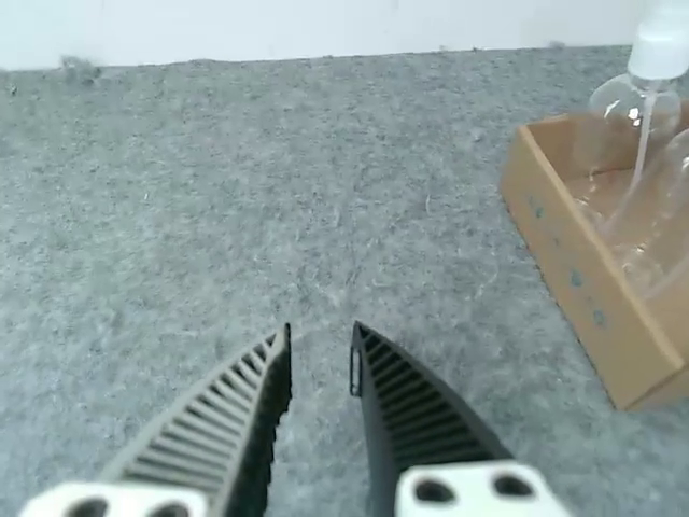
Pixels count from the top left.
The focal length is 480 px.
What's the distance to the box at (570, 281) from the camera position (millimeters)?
about 227 millimeters
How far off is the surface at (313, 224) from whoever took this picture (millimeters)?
about 273 millimeters
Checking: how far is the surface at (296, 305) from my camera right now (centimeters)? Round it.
about 25 centimeters
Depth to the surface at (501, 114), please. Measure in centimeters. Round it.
about 31 centimeters
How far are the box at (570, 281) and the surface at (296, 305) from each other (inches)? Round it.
about 5 inches
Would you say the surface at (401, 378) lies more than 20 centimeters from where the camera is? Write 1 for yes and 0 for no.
0
